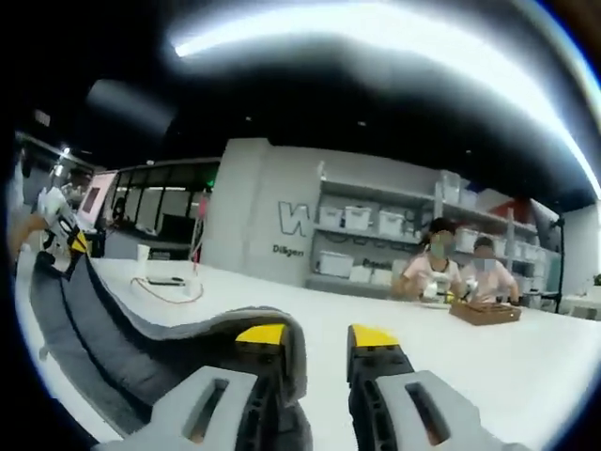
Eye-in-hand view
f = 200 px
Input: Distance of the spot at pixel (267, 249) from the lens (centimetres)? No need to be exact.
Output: 281 cm
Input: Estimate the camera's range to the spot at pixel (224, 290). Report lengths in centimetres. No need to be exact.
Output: 70 cm
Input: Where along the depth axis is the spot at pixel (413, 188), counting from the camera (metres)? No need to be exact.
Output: 2.74 m
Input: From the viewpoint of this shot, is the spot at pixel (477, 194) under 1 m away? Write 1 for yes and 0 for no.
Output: 0
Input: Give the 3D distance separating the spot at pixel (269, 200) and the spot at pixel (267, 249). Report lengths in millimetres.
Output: 723 mm
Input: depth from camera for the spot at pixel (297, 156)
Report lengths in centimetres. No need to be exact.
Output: 295 cm
